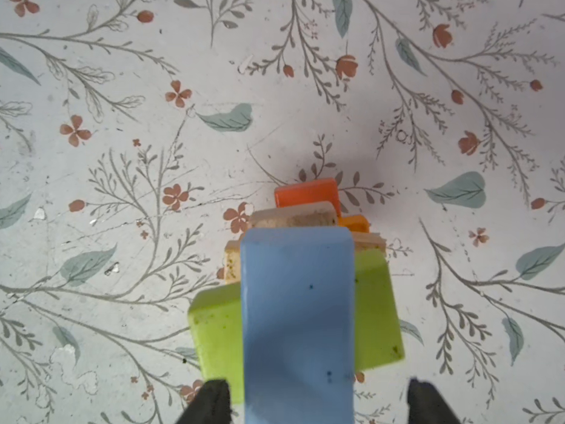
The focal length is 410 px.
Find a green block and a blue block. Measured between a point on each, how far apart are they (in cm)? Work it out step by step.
Green block: at (215, 310), depth ≈ 11.6 cm
Blue block: at (296, 262), depth ≈ 10.2 cm
Gap across the image ≈ 2.9 cm
Depth gap = 11.6 - 10.2 = 1.4 cm
Straight-line distance = √(gap across the image² + depth gap²) = √(2.9² + 1.4²) = 3.2 cm
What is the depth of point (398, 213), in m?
0.225
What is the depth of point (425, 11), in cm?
21.5
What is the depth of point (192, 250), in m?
0.219
